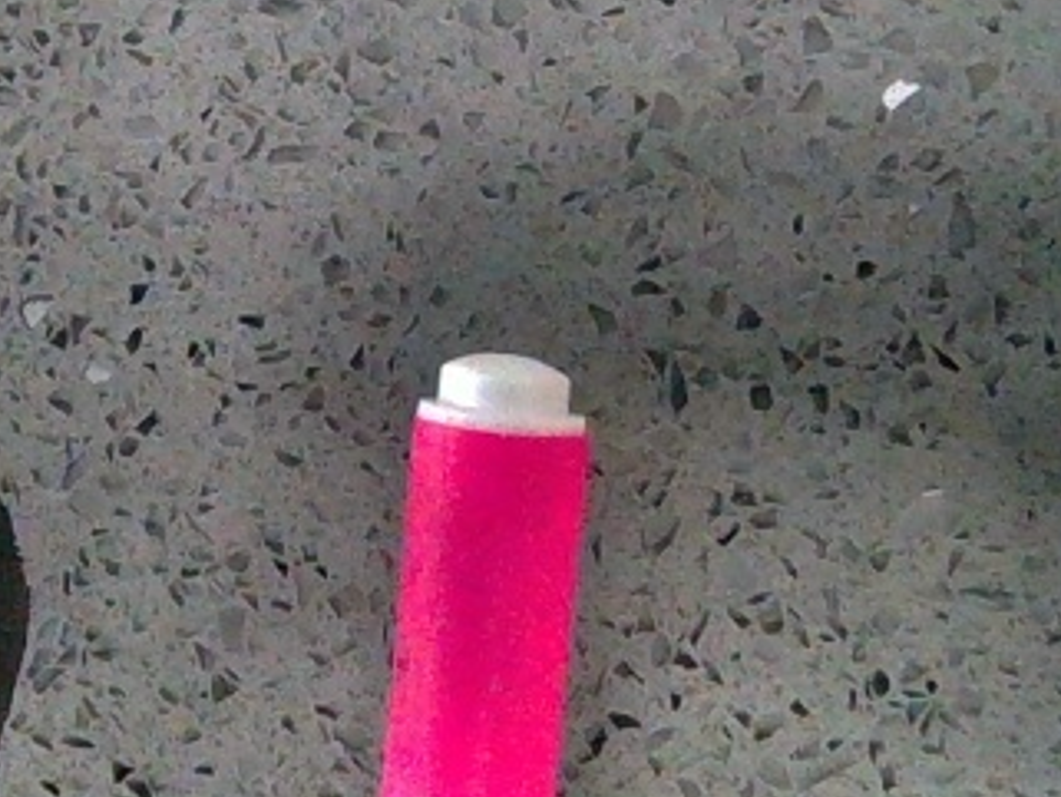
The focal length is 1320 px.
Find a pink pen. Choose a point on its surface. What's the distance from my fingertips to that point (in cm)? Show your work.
Where the fingertips would meet: at (541, 550), depth ≈ 10.0 cm
Pink pen: at (497, 484), depth ≈ 11.0 cm
Forward = object depth - fingertip depth = 11.0 - 10.0 = 1.0 cm
Right of the fingertips ≈ -0.3 cm
Down from the fingertips ≈ -0.3 cm
Total distance = √(forward² + right² + down²) = √(1.0² + (-0.3)² + (-0.3)²) = 1.1 cm
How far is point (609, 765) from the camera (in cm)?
12.0
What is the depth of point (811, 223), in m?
0.119
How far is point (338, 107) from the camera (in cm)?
12.6
